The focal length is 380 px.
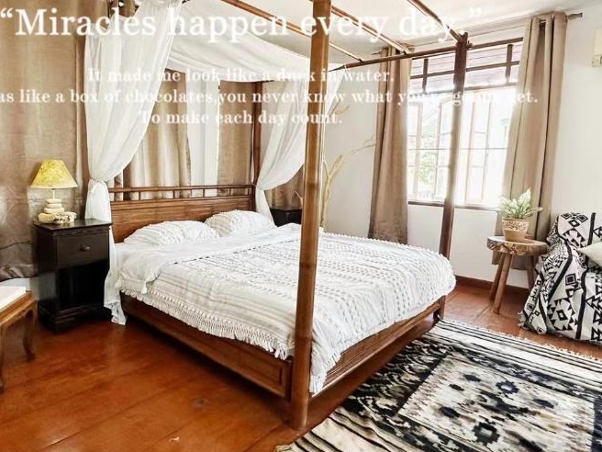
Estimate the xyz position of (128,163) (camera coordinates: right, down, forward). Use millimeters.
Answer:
(-1424, -509, 2889)

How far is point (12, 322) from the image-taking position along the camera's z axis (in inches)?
73.2

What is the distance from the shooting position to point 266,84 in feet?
14.0

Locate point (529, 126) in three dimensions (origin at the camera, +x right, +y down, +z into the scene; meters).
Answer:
(2.06, -0.94, 3.83)

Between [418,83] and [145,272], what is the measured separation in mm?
3684

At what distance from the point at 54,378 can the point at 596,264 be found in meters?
3.97

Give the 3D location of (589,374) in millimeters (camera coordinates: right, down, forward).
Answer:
(1718, 891, 2654)

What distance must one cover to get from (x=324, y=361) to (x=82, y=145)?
242 centimetres

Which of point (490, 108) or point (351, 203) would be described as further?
point (351, 203)

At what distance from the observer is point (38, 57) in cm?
244

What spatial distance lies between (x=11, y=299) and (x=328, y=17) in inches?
84.9

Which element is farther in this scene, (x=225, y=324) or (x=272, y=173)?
(x=272, y=173)

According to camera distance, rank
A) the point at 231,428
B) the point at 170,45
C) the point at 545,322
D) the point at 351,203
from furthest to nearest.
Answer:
the point at 351,203, the point at 545,322, the point at 170,45, the point at 231,428

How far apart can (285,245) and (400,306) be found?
3.84 feet

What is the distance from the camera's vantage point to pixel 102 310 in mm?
2739

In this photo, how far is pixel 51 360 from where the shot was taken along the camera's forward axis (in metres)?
2.14

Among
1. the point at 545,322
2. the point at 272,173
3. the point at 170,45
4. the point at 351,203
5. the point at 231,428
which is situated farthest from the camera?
the point at 351,203

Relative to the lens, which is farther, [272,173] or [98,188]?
[272,173]

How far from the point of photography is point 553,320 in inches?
127

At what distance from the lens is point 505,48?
13.3 feet

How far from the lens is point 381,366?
249 cm

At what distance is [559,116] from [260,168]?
2.92 m

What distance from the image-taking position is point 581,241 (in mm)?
3702
